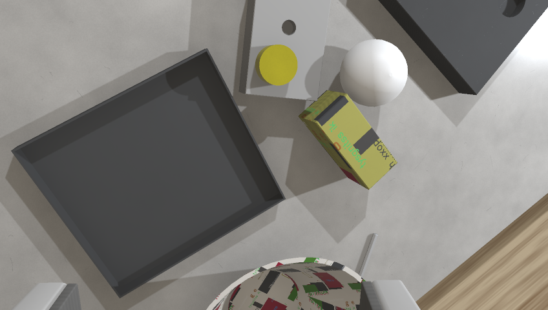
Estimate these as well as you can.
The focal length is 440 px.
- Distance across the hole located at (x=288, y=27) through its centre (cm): 1.2
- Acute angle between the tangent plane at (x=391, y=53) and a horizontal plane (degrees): 36
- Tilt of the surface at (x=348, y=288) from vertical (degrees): 30
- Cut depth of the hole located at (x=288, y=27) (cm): 0.7
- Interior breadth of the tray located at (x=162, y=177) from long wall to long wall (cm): 14.2
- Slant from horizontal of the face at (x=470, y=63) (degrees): 0
